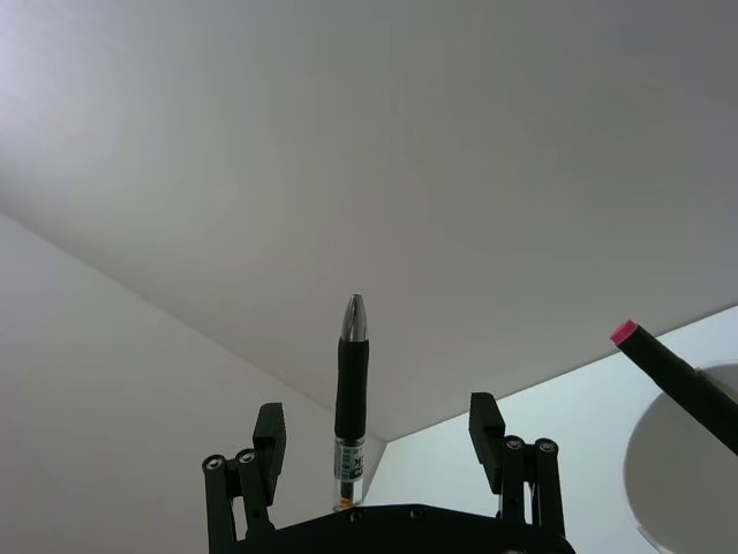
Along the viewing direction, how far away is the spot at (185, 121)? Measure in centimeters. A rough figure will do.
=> Approximately 42 centimeters
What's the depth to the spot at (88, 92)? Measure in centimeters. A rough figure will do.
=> Approximately 43 centimeters
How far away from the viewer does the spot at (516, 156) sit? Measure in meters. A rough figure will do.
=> Approximately 0.33 meters
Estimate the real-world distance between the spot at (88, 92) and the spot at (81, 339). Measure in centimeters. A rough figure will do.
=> Approximately 43 centimeters
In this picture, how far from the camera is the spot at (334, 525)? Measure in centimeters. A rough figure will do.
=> Approximately 11 centimeters
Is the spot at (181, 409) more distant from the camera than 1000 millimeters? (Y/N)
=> N
